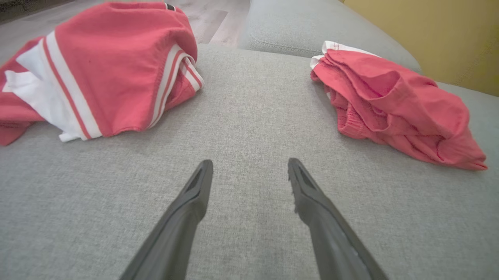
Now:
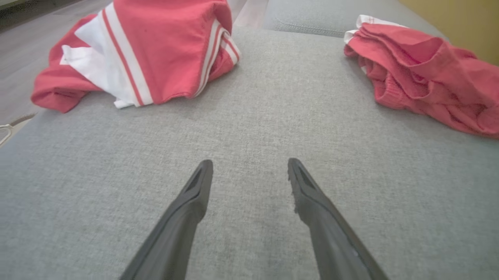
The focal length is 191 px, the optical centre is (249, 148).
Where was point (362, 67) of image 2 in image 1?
[327, 93]
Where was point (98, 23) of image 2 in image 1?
[38, 52]
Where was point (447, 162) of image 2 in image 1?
[407, 196]
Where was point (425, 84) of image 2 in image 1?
[384, 116]
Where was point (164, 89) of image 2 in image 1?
[113, 122]
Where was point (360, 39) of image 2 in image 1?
[324, 66]
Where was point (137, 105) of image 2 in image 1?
[84, 138]
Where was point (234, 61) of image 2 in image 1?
[196, 88]
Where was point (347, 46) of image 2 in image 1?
[312, 72]
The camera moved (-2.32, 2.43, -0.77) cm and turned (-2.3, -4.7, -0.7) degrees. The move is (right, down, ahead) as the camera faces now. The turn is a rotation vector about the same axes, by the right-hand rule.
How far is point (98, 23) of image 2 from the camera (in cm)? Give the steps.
Same point in image 1: (38, 52)
Lens distortion: too large to triangulate
Depth ≈ 15.3 cm
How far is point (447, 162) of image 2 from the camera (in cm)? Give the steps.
Same point in image 1: (407, 196)
Lens distortion: too large to triangulate
Depth ≈ 15.5 cm
